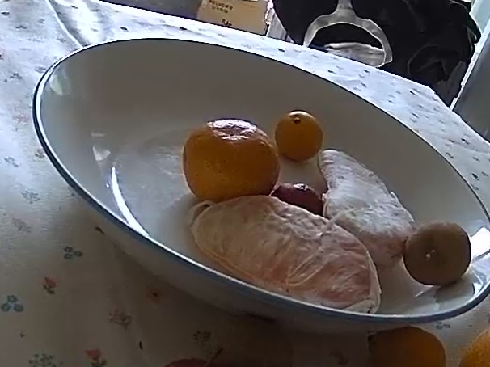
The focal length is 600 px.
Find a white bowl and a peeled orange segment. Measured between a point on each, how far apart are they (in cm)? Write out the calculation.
White bowl: pixel (115, 111), depth ≈ 26.6 cm
Peeled orange segment: pixel (268, 242), depth ≈ 21.1 cm
Difference in the image plane ≈ 8.6 cm
Depth difference = 26.6 - 21.1 = 5.5 cm
Total distance = sqrt(difference in the image plane^2 + depth difference^2) = sqrt(8.6^2 + 5.5^2) = 10.2 cm
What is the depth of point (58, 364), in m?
0.173
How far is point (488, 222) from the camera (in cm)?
25.0
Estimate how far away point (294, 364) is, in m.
0.202
